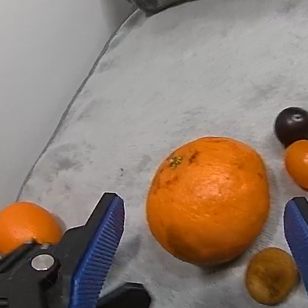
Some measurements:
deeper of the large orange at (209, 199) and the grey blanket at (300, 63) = The grey blanket.
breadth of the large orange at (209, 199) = 6 centimeters.
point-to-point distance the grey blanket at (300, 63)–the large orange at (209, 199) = 12 centimeters.
